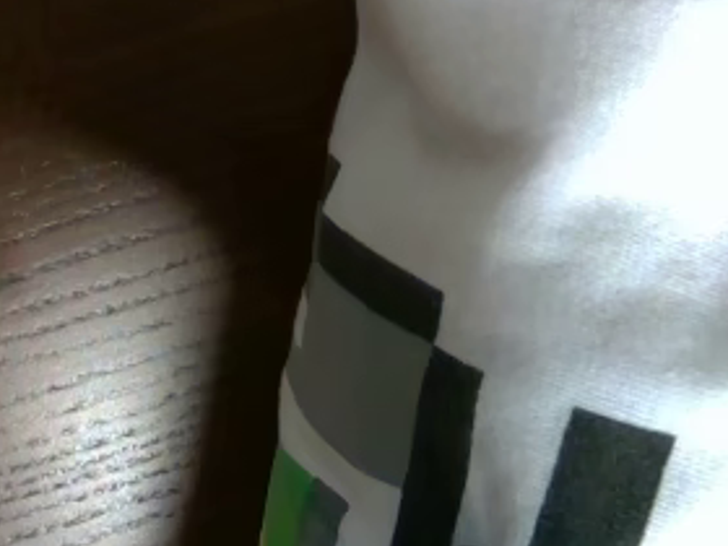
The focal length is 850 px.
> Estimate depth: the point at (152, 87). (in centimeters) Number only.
12.5
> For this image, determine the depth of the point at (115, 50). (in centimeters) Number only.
12.1
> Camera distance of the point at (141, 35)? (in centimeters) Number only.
12.2
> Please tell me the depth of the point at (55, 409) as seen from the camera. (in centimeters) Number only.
13.3
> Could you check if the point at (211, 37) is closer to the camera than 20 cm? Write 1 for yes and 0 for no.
1
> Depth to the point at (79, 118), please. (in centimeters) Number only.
12.2
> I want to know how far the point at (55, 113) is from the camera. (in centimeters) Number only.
12.0
